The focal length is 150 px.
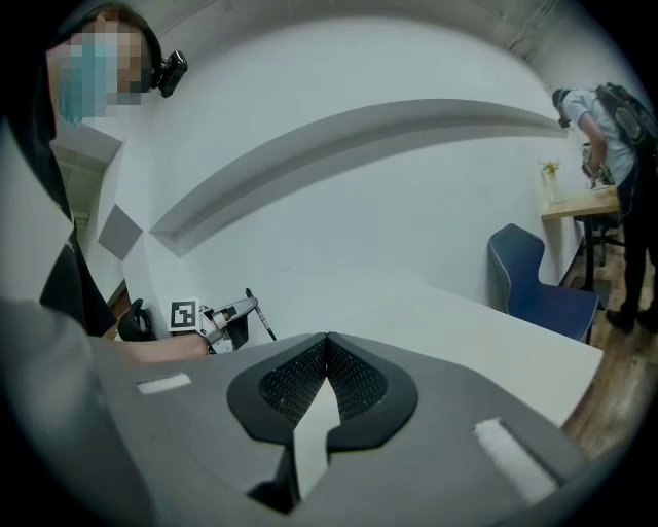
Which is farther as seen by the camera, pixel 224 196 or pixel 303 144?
pixel 224 196

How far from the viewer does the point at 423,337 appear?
31.9cm

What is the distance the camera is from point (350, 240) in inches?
23.70

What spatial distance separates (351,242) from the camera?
0.602 metres

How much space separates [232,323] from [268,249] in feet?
1.244

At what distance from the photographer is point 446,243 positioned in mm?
573

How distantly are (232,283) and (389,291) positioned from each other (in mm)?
689

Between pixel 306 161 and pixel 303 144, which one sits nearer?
pixel 303 144

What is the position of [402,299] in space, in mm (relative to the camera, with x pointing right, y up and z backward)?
(276, -157, -559)

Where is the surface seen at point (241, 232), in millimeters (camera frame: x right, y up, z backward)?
(-399, 117, -632)

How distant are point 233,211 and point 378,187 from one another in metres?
0.645

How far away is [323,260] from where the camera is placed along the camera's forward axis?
61.2cm

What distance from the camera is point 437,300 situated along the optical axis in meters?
0.429

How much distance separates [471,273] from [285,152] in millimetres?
960

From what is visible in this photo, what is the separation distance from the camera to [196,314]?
0.237m

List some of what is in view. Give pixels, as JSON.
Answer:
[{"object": "slanting marker", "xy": [261, 316]}]

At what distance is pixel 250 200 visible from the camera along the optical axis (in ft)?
2.044
